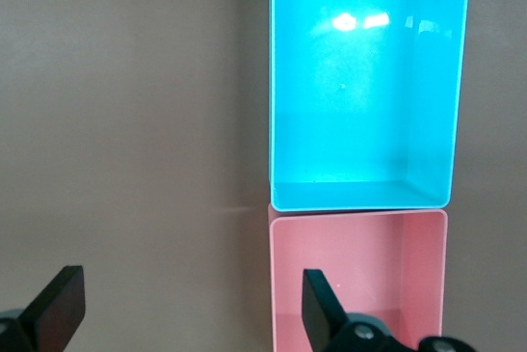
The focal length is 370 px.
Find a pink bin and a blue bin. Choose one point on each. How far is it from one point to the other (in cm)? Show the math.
Pink bin: pixel (382, 259), depth ≈ 61.1 cm
Blue bin: pixel (367, 29), depth ≈ 55.8 cm
Gap in the image plane ≈ 36.6 cm
Depth gap = 61.1 − 55.8 = 5.3 cm
Total distance = √(gap in the image plane² + depth gap²) = √(36.6² + 5.3²) = 37.0 cm
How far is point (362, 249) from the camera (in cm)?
60.8
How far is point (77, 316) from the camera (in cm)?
14.4
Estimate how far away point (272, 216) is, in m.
0.547
